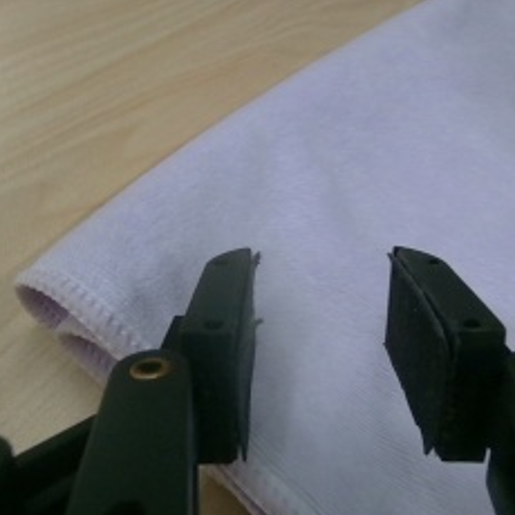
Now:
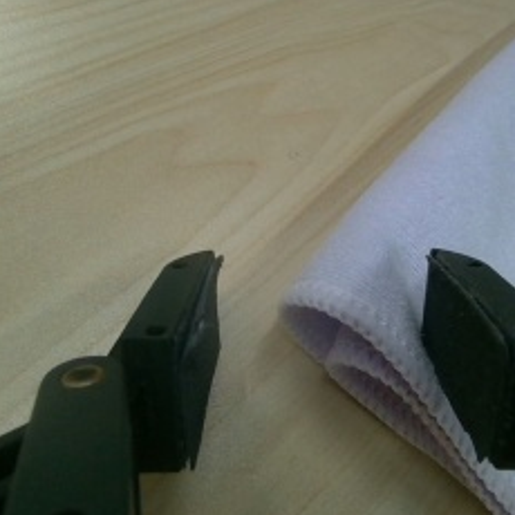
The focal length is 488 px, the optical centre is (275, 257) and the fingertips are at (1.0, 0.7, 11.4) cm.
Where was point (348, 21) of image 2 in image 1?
[206, 59]
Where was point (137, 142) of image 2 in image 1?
[4, 200]
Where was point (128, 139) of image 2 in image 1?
out of view
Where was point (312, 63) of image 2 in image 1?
[171, 103]
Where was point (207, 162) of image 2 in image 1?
[70, 208]
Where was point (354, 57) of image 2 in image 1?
[212, 91]
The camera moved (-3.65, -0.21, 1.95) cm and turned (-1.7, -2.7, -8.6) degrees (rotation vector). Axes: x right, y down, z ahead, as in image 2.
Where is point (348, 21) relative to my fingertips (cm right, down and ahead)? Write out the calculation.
In image 1: (206, 59)
Lens distortion: small
Without the rotation = (206, 59) rotated by (1.7, 2.7, 8.6) degrees = (260, 36)
Shift in x = 260 - 348 = -88 px
Pixels from centre = 260 - 275 = -15 px
Depth = (focal length * move right - pixels from centre * move ahead) / shift = (488 * (-3.65) - (-15) * 1.95) / (-88) = (-1781.2 - (-29.25)) / (-88) = -1751.95 / (-88) = 19.9 cm
Right of the camera = (x - centre x) * depth / focal length = (348 - 275) * 19.9 / 488 = 3.0 cm
Down from the camera = (y - centre y) * depth / focal length = (21 - 257) * 19.9 / 488 = -9.6 cm
Offset = (right, down, depth) - fingertips = (3.0, -9.6, 19.9) - (1.0, 0.7, 11.4) = (2.0, -10.3, 8.5) cm
Between the fingers? no
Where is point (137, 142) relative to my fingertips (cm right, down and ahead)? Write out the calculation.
In image 1: (4, 200)
Lens distortion: small
Without the rotation = (4, 200) rotated by (1.7, 2.7, 8.6) degrees = (44, 149)
Shift in x = 44 - 137 = -93 px
Pixels from centre = 44 - 275 = -231 px
Depth = (focal length * move right - pixels from centre * move ahead) / shift = (488 * (-3.65) - (-231) * 1.95) / (-93) = (-1781.2 - (-450.45)) / (-93) = -1330.75 / (-93) = 14.3 cm
Right of the camera = (x - centre x) * depth / focal length = (137 - 275) * 14.3 / 488 = -4.0 cm
Down from the camera = (y - centre y) * depth / focal length = (142 - 257) * 14.3 / 488 = -3.4 cm
Offset = (right, down, depth) - fingertips = (-4.0, -3.4, 14.3) - (1.0, 0.7, 11.4) = (-5.0, -4.1, 2.9) cm
Between the fingers? no
